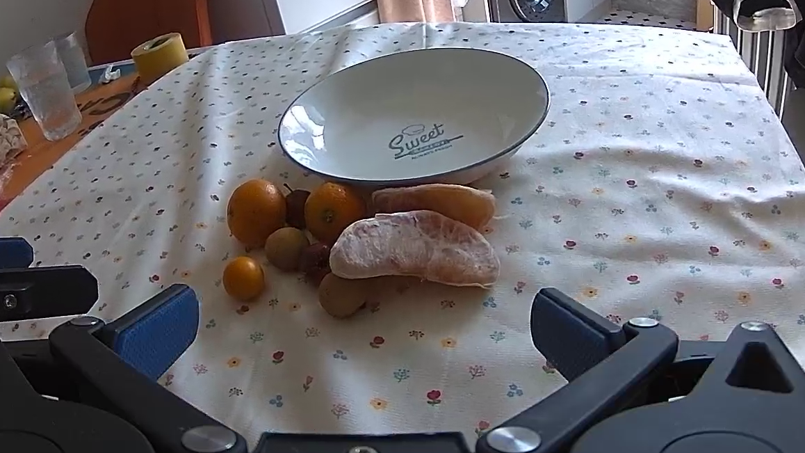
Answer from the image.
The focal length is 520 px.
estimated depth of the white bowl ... 0.43 m
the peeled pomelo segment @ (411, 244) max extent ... 0.09 m
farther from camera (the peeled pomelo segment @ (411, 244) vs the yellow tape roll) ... the yellow tape roll
